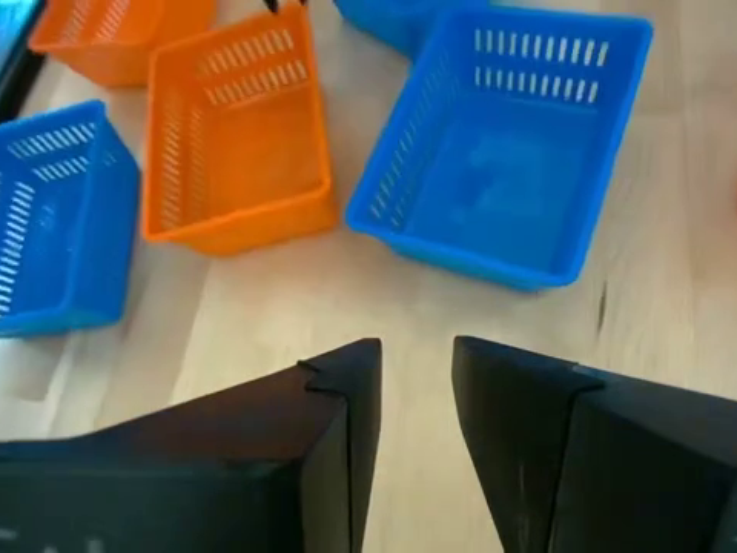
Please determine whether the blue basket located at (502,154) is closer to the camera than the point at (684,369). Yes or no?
No.
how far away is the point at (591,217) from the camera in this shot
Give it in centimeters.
22.8 cm.
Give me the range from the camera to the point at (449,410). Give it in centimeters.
26.4 cm.
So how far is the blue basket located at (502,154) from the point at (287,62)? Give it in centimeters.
17.1 cm.
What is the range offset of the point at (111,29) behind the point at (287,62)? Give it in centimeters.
9.3 cm.
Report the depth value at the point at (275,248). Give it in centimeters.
33.1 cm.
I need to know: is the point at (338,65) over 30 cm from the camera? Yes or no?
Yes.
